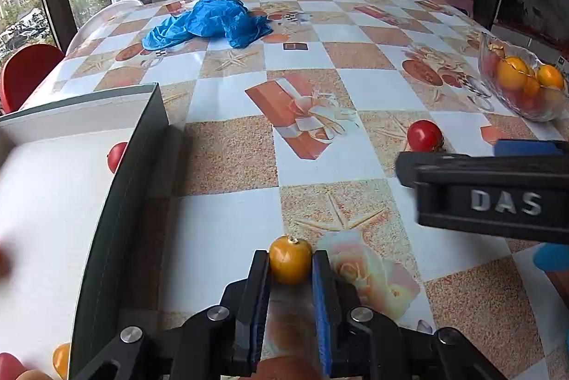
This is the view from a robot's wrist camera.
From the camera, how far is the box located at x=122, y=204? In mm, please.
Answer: It's roughly 122 millimetres from the lens.
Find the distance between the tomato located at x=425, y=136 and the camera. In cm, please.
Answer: About 16.3 centimetres from the camera.
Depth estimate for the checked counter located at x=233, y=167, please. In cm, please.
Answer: Estimated at 16.7 centimetres.
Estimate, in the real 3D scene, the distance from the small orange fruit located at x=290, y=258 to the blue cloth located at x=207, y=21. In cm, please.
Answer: About 29.0 centimetres, straight-line.
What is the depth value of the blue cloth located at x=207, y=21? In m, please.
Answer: 0.278 metres or so.
